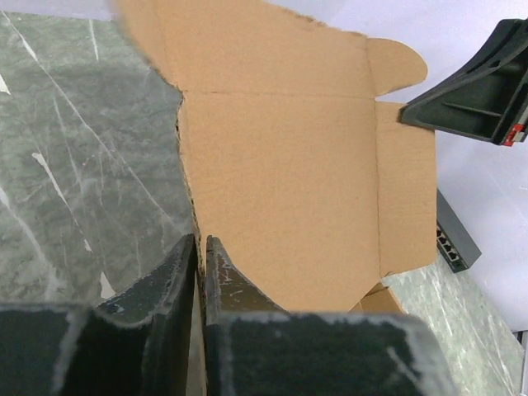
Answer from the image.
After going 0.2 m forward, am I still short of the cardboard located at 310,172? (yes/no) no
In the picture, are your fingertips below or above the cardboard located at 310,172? below
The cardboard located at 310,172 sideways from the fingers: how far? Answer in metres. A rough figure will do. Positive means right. 0.07
